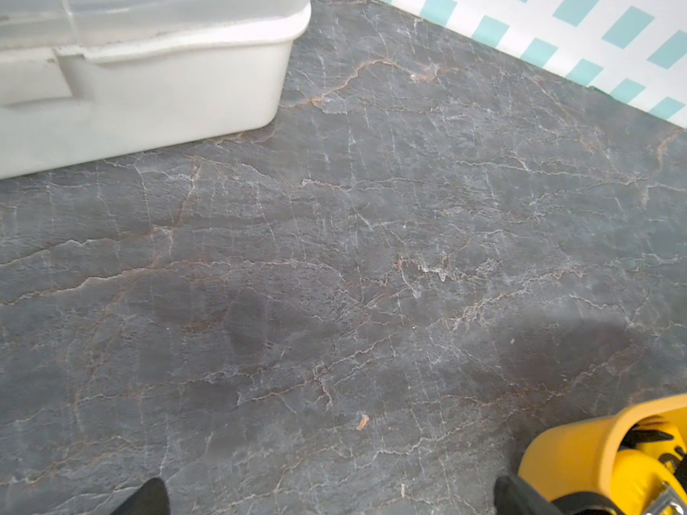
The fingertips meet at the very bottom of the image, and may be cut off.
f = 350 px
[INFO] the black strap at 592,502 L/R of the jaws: Right
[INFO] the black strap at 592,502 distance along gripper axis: 0.030 m
